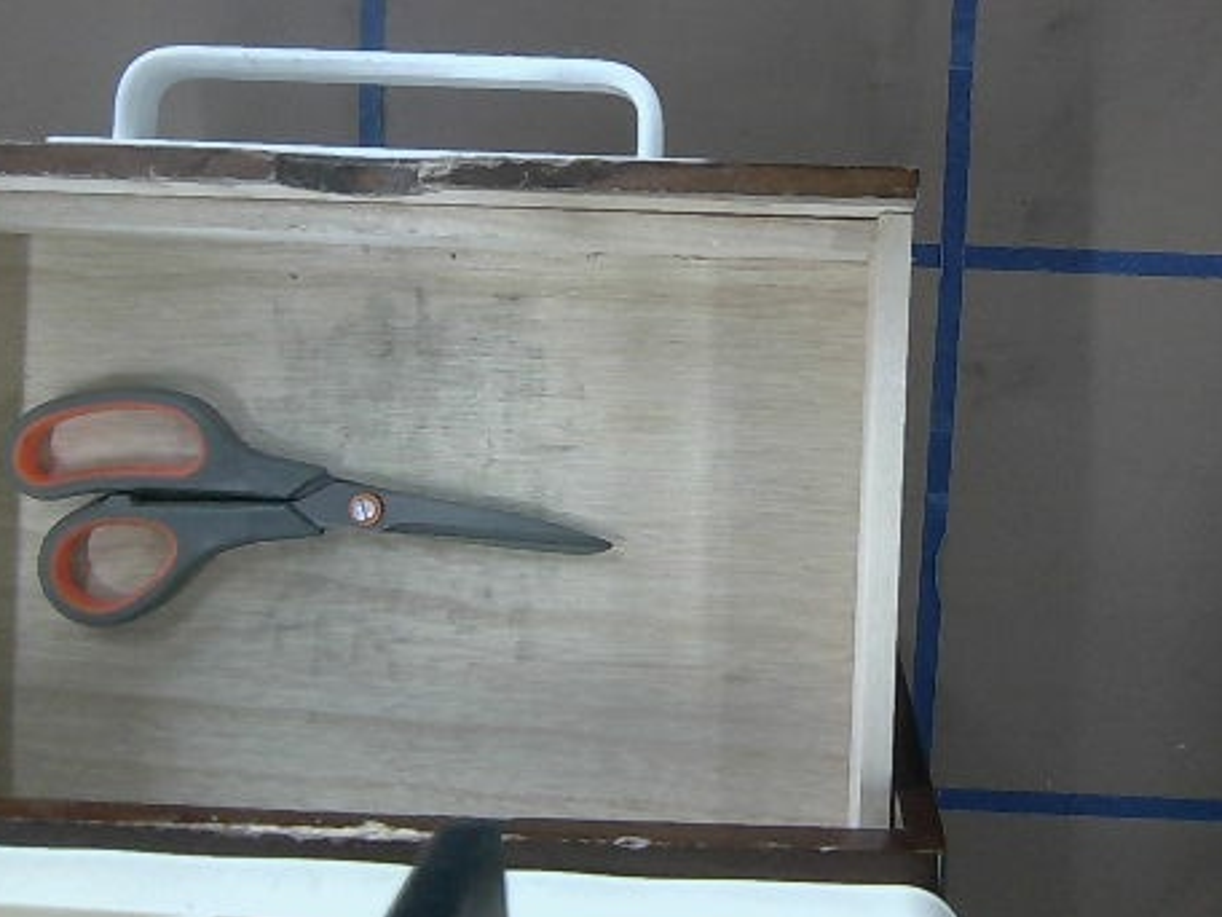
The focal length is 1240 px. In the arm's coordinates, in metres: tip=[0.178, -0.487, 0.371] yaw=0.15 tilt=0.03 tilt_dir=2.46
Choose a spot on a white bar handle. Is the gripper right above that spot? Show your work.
White bar handle: pixel (162, 68)
Going straight down, the gripper lands at: (839, 507)
Gap right in the image ≈ -0.204 m
Gap up in the image ≈ 0.143 m
Image right, in the arm's axes = (cos(yaw), sin(yaw)) = (cos(0.15), sin(0.15)) = (0.989, 0.149)
Image up, in the arm's axes = (-sin(yaw), cos(yaw)) = (-0.149, 0.989)
Move = gap right × image right + gap up × image up = -0.204 × (0.989, 0.149) + 0.143 × (-0.149, 0.989) = (-0.223, 0.111) m
New position = tip + move = (0.178, -0.487) + (-0.223, 0.111) = (-0.045, -0.376) m
Length of the move = √((-0.223)² + 0.111²) = 0.249 m
Lined up (within 0.02 m)? 0.249 ≥ 0.02, so no
